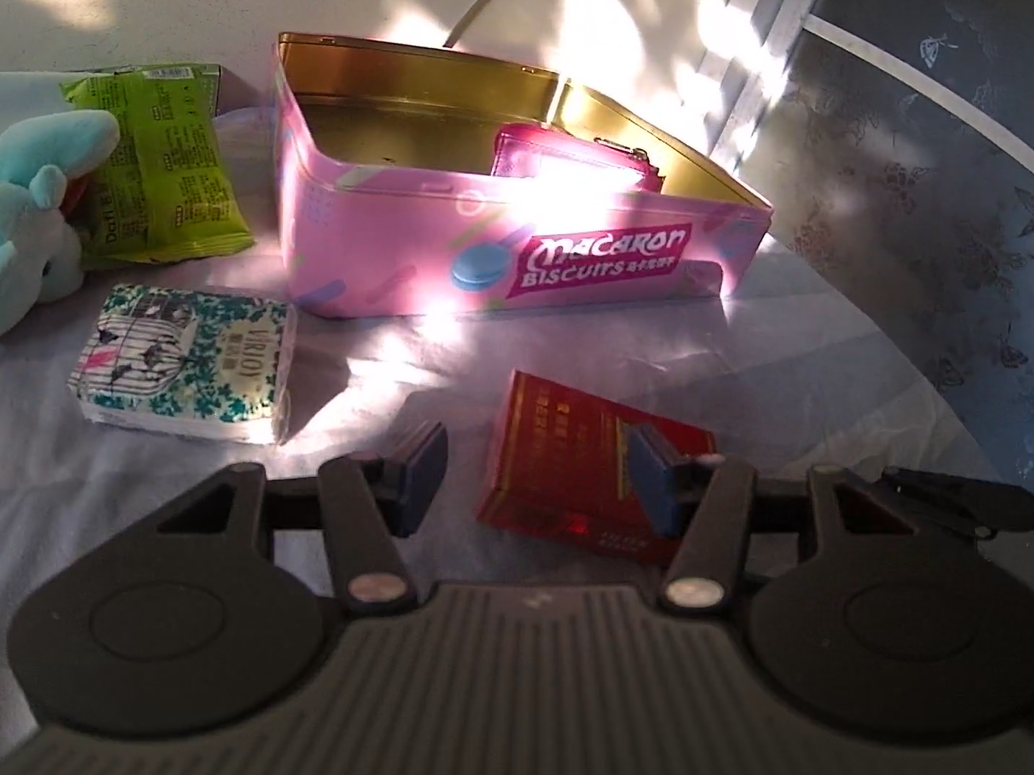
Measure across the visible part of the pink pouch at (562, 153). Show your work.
Real size ≈ 9.2 cm
Endpoints: (494, 146), (652, 164)
Size in the image = √((652 − 494)² + (164 − 146)²) = 159 px
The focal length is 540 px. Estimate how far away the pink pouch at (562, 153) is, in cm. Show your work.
Depth = focal length × real size ÷ size in the image = 540 × 9.2 ÷ 159 = 31.2 cm
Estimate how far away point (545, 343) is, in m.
0.256
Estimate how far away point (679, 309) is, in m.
0.327
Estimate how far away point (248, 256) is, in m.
0.234
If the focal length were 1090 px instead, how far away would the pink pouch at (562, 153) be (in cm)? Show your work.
Depth = focal length × real size ÷ size in the image = 1090 × 9.2 ÷ 159 = 63.1 cm
